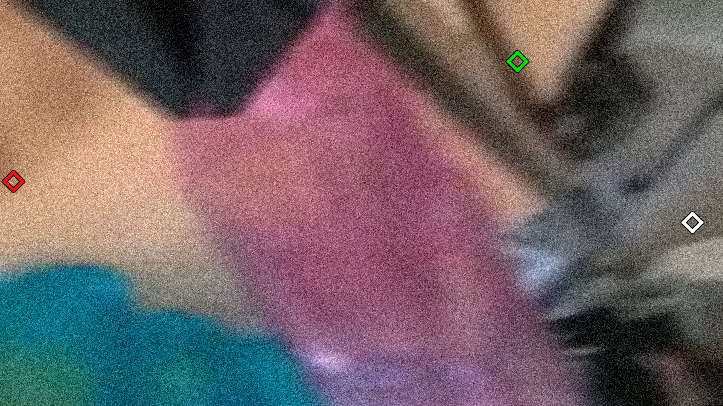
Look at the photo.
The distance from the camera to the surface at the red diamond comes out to 24 cm.
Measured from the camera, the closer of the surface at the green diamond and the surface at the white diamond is the surface at the green diamond.
